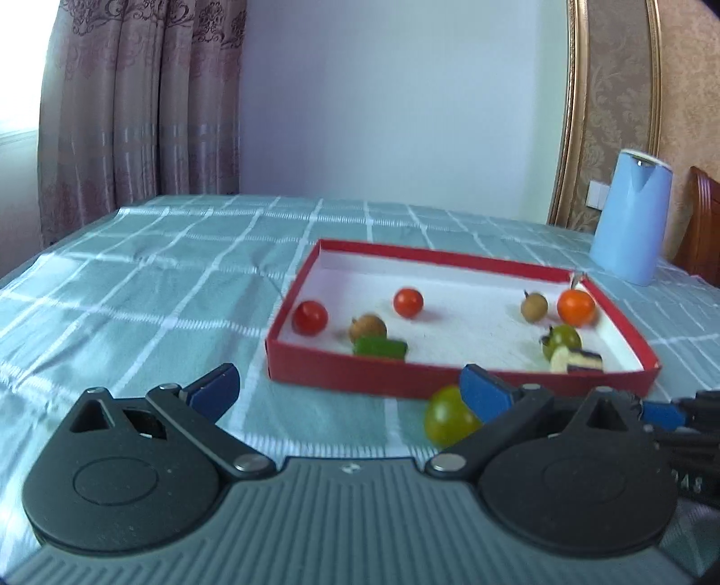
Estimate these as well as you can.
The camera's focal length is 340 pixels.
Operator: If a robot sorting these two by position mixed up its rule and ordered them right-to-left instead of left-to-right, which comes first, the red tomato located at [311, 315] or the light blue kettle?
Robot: the light blue kettle
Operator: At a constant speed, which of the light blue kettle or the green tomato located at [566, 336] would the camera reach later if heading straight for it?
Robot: the light blue kettle
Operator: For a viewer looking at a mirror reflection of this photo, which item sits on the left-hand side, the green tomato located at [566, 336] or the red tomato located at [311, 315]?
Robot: the green tomato
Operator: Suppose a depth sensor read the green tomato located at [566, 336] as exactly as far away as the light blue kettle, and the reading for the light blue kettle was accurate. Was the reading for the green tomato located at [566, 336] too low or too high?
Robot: too high
